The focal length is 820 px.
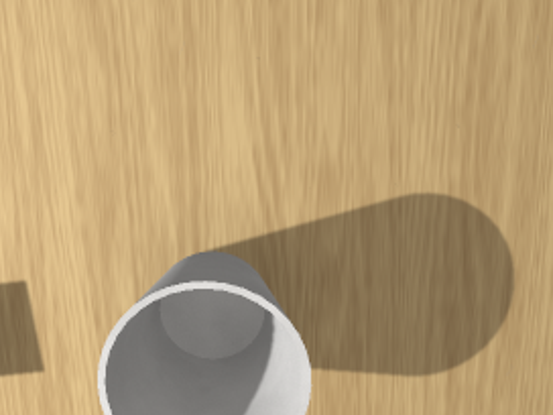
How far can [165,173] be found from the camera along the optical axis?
0.417 m

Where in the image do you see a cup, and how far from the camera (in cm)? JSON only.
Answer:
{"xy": [206, 371], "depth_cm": 41.8}

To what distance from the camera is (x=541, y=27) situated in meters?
0.413

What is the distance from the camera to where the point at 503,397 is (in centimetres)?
44.8

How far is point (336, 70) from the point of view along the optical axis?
412 mm

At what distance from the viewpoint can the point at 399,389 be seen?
0.444 metres

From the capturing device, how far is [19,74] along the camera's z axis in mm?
405
